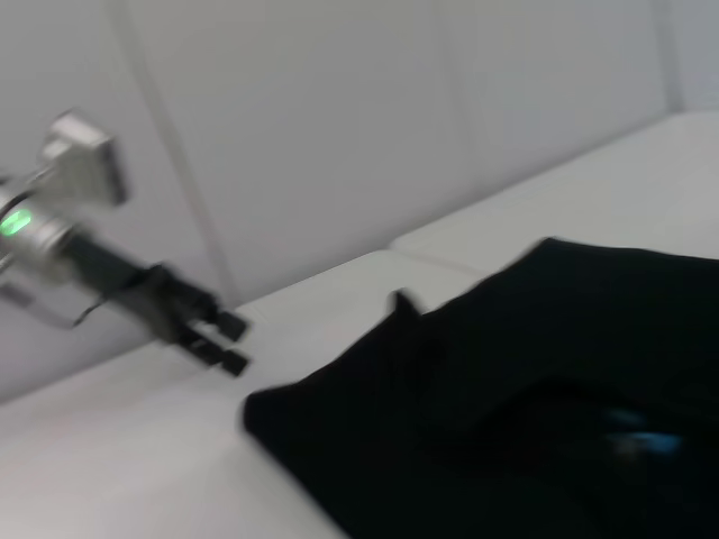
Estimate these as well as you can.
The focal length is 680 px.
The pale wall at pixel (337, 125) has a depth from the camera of 0.861 m.
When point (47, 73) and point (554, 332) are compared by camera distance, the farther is point (47, 73).
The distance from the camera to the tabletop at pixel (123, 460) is 0.543 m.
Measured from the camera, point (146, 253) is 0.786 m away.
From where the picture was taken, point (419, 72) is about 0.898 m away.
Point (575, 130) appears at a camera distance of 1.040 m.
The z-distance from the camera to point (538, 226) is 0.813 m.
